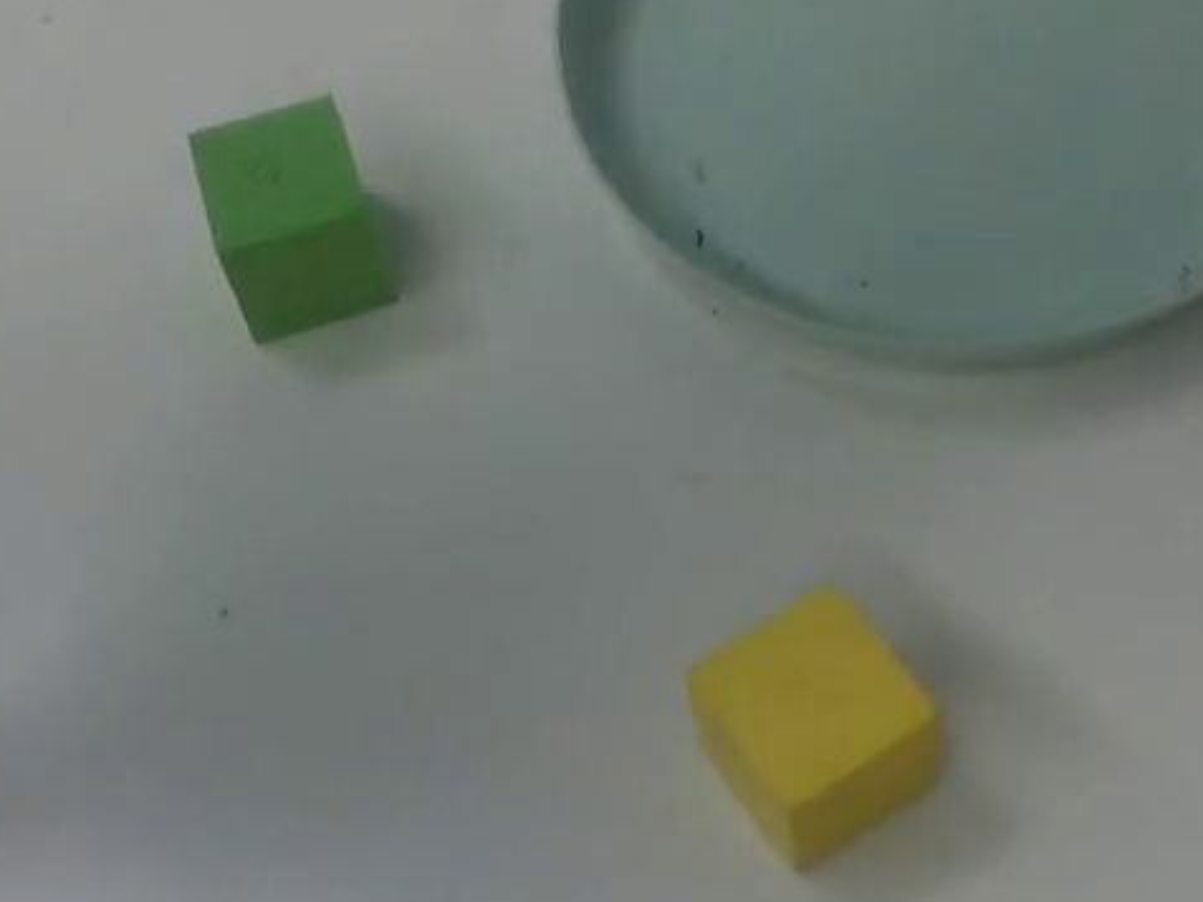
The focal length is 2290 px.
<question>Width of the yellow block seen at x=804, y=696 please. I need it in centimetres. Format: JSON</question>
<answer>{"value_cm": 4.0}</answer>
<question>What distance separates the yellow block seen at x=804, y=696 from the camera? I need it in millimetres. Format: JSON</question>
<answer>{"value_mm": 433}</answer>
